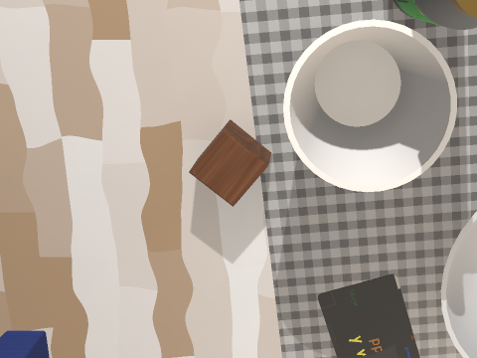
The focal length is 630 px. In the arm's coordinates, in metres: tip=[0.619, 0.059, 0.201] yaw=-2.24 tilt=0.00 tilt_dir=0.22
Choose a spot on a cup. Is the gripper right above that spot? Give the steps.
Cup: pixel (370, 105)
Spot straight below the gripper: (293, 122)
Error right in the picture ≈ 0.045 m
Error up in the picture ≈ 0.010 m
Picture right, in the arm's axes = (cos(yaw), sin(yaw)) = (cos(-2.24), sin(-2.24)) = (-0.620, -0.784)
Picture up, in the arm's axes = (-sin(yaw), cos(yaw)) = (0.784, -0.620)
Move = error right × picture right + error up × picture up = 0.045 × (-0.620, -0.784) + 0.010 × (0.784, -0.620) = (-0.020, -0.041) m
New position = tip + move = (0.619, 0.059) + (-0.020, -0.041) = (0.599, 0.018) m
Distance to move = √((-0.020)² + (-0.041)²) = 0.046 m
Lined up (within 0.02 m)? 0.046 ≥ 0.02, so no
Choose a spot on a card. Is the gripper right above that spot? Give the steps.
Card: pixel (369, 320)
Spot straight below the gripper: (293, 122)
Error right in the picture ≈ 0.048 m
Error up in the picture ≈ -0.134 m
Picture right, in the arm's axes = (cos(yaw), sin(yaw)) = (cos(-2.24), sin(-2.24)) = (-0.620, -0.784)
Picture up, in the arm's axes = (-sin(yaw), cos(yaw)) = (0.784, -0.620)
Move = error right × picture right + error up × picture up = 0.048 × (-0.620, -0.784) + (-0.134) × (0.784, -0.620) = (-0.135, 0.045) m
New position = tip + move = (0.619, 0.059) + (-0.135, 0.045) = (0.484, 0.104) m
Distance to move = √((-0.135)² + 0.045²) = 0.142 m
Lined up (within 0.02 m)? 0.142 ≥ 0.02, so no
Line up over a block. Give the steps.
Block: pixel (231, 163)
Spot straight below the gripper: (293, 122)
Error right in the picture ≈ -0.035 m
Error up in the picture ≈ -0.017 m
Picture right, in the arm's axes = (cos(yaw), sin(yaw)) = (cos(-2.24), sin(-2.24)) = (-0.620, -0.784)
Picture up, in the arm's axes = (-sin(yaw), cos(yaw)) = (0.784, -0.620)
Move = error right × picture right + error up × picture up = -0.035 × (-0.620, -0.784) + (-0.017) × (0.784, -0.620) = (0.008, 0.038) m
New position = tip + move = (0.619, 0.059) + (0.008, 0.038) = (0.627, 0.097) m
Distance to move = √(0.008² + 0.038²) = 0.039 m
Lined up before moving (within 0.02 m)? 0.039 ≥ 0.02, so no
